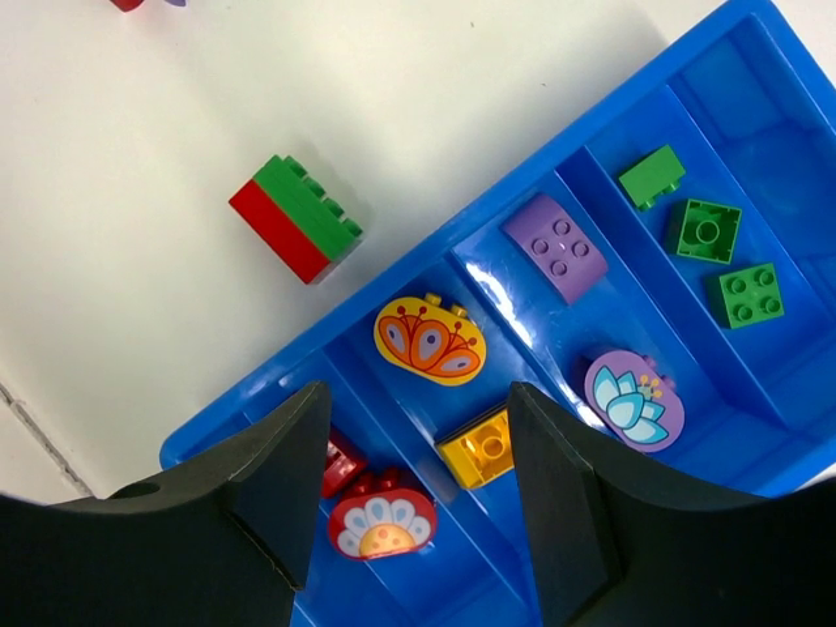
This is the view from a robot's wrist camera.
1. Is the blue tray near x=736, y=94 right of the gripper or left of it?
Right, I think.
2. Can you confirm the jaws are lined up with the purple brick near x=541, y=227 to within 4 cm?
no
3. How far must the jaws travel forward to reach the level of the yellow lego near x=477, y=451?
About 5.7 cm, forward only.
4. How far does the arm still need to advance before the fingertips are even with the blue tray?
That'd be 17.1 cm.
5. how far ahead of the gripper tips is the purple brick near x=541, y=227 along its axis
14.4 cm more.
